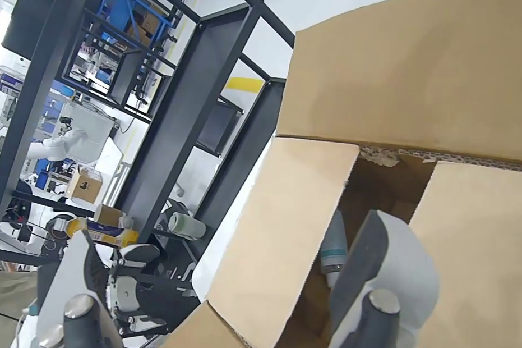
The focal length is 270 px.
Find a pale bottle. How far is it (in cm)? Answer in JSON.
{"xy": [336, 243], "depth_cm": 36.5}
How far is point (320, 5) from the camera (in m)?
1.570
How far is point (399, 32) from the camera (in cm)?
21.4
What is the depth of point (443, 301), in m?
0.174
